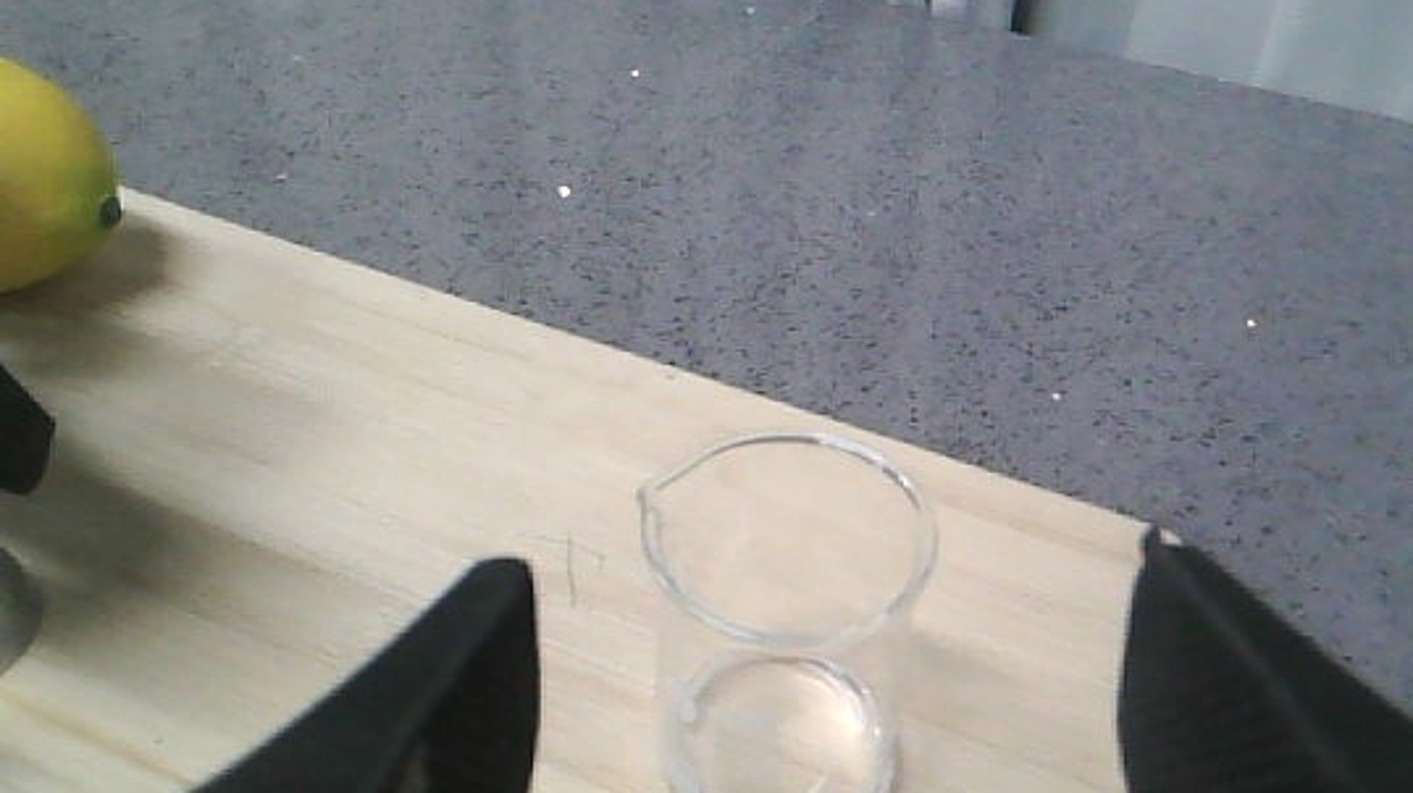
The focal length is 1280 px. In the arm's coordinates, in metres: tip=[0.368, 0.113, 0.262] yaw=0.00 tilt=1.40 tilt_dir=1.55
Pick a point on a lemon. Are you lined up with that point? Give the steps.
Lemon: at (61, 208)
Going straight down, the gripper lands: below the picture
Error right in the picture: about -0.192 m
Error up in the picture: about 0.213 m
Picture right, in the arm's axes = (cos(yaw), sin(yaw)) = (cos(0.00), sin(0.00)) = (1.000, 0.000)
Picture up, in the arm's axes = (-sin(yaw), cos(yaw)) = (0.000, 1.000)
Move = error right * picture right + error up * picture up = -0.192 * (1.000, 0.000) + 0.213 * (0.000, 1.000) = (-0.192, 0.213) m
New position = tip + move = (0.368, 0.113) + (-0.192, 0.213) = (0.176, 0.326) m
Length of the move = sqrt((-0.192)^2 + 0.213^2) = 0.287 m
Lined up (within 0.02 m)? 0.287 >= 0.02, so no
